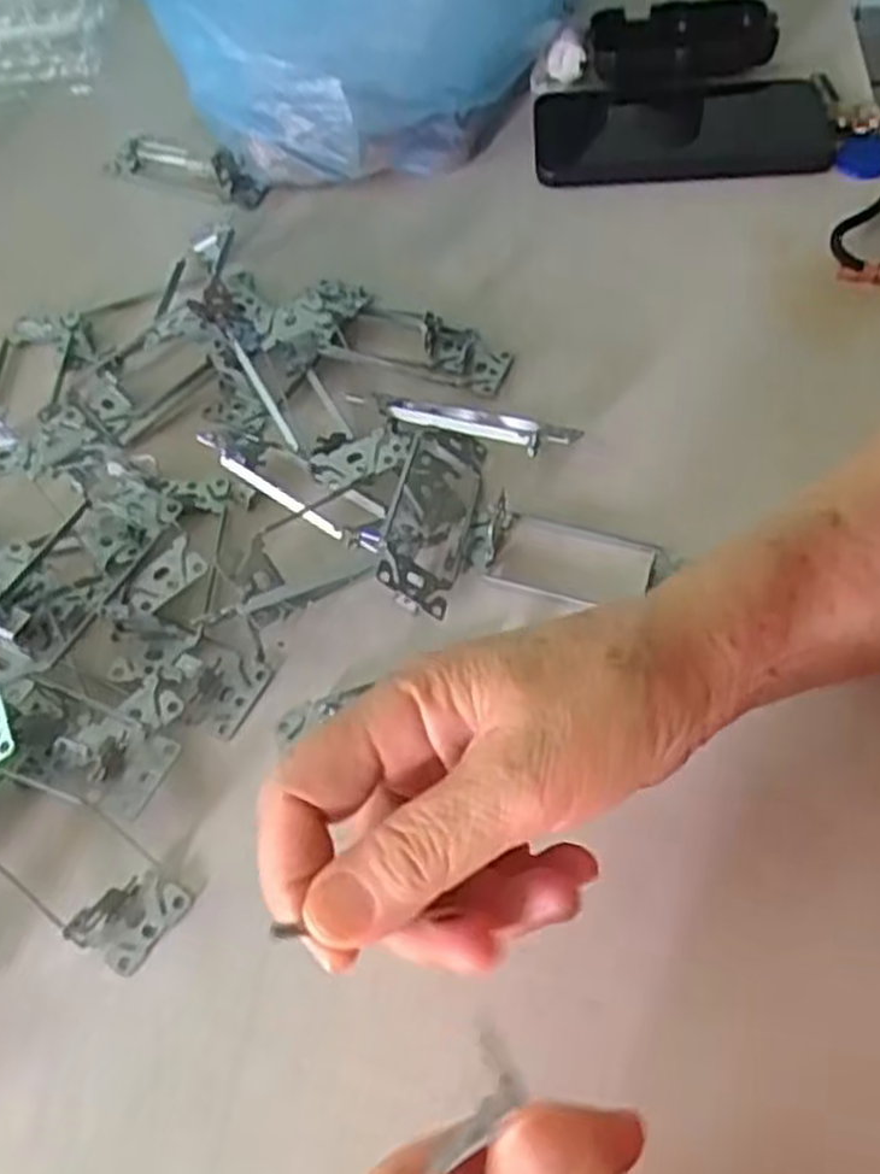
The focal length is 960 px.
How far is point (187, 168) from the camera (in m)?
0.548
